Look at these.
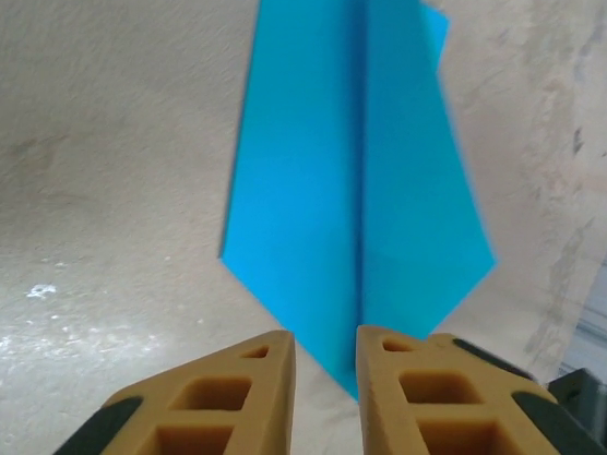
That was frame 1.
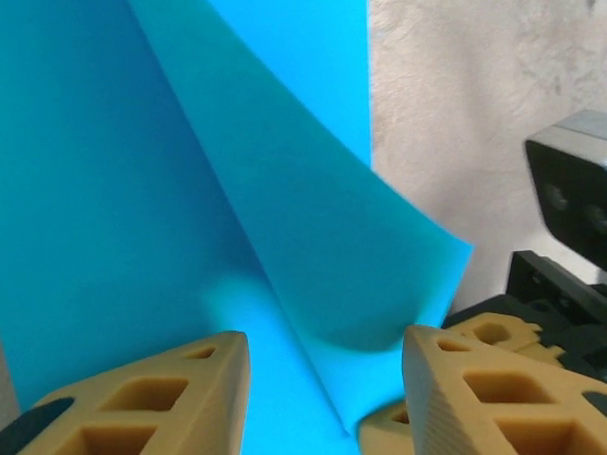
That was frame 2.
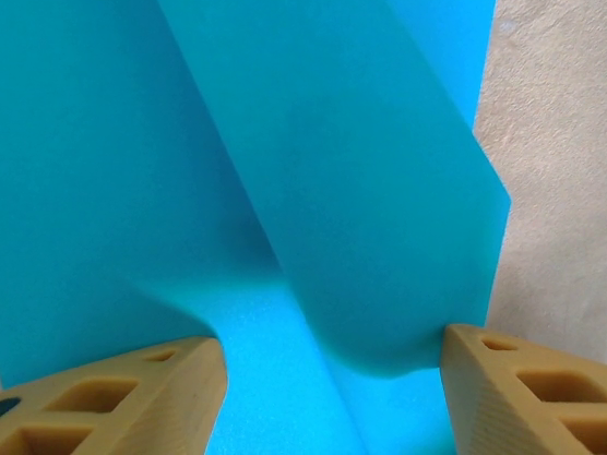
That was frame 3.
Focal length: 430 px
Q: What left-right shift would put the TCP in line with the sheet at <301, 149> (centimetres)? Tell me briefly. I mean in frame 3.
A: 0.4 centimeters left or so.
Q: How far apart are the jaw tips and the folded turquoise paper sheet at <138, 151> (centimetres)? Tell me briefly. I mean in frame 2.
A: Close to 5.6 centimeters.
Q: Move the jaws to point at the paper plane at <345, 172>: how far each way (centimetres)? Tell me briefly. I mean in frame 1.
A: Roughly 0.9 centimeters right and 0.4 centimeters up.
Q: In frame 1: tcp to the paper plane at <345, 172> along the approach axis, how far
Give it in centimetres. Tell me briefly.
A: 8.6 centimeters ahead.
